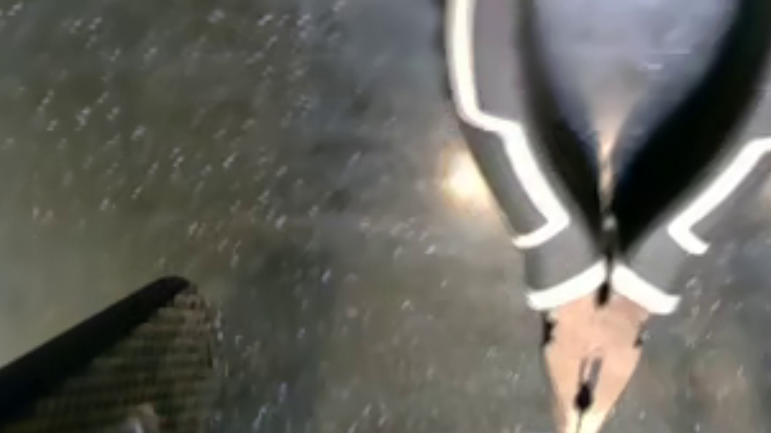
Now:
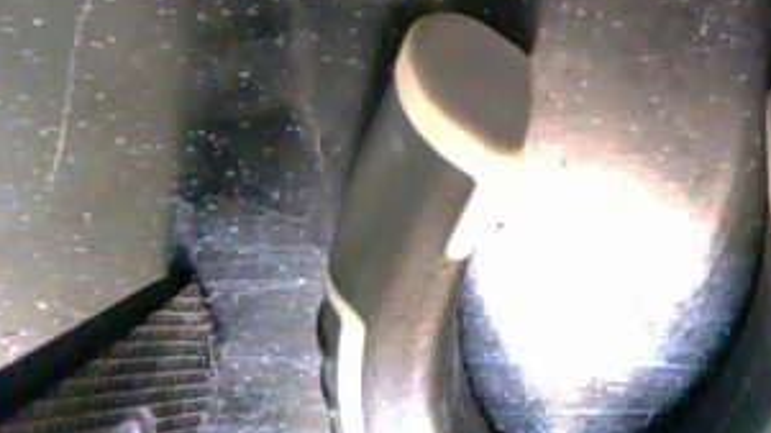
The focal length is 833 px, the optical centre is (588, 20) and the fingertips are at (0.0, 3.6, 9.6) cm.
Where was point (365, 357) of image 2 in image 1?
out of view
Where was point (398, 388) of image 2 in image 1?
[496, 29]
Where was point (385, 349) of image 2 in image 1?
out of view
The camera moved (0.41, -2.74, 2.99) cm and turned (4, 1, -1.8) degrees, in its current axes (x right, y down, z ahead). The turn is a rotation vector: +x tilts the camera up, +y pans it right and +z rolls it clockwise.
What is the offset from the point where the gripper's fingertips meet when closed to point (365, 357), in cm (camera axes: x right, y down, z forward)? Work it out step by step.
Match in image 1: out of view, so can't triangulate
Depth by eye ≈ 7.9 cm
Right of the camera = (x - centre x) · depth / focal length = (365 - 588) · 7.9 / 833 = -2.1 cm
Down from the camera = (y - centre y) · depth / focal length = (357 - 20) · 7.9 / 833 = 3.2 cm
Offset = (right, down, depth) - fingertips = (-2.1, 3.2, 7.9) - (0.0, 3.6, 9.6) = (-2.1, -0.4, -1.7) cm
Between the fingers? maybe
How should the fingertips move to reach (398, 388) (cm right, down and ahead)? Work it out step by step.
Match in image 1: (496, 29)
Lens distortion: small
With the camera's turn undone = (496, 29) rotated by (-4, -1, 1.8) degrees = (480, 84)
Shift in y = 84 - 388 = -304 px
Pixels from centre = 84 - 20 = 64 px
Depth = (focal length · move down - pixels from centre · move ahead) / shift = (833 · (-2.74) - 64 · 2.99) / (-304) = (-2282.42 - 191.36) / (-304) = -2473.78 / (-304) = 8.1 cm
Right of the camera = (x - centre x) · depth / focal length = (398 - 588) · 8.1 / 833 = -1.8 cm
Down from the camera = (y - centre y) · depth / focal length = (388 - 20) · 8.1 / 833 = 3.6 cm
Offset = (right, down, depth) - fingertips = (-1.8, 3.6, 8.1) - (0.0, 3.6, 9.6) = (-1.8, 0.0, -1.5) cm
Between the fingers? yes
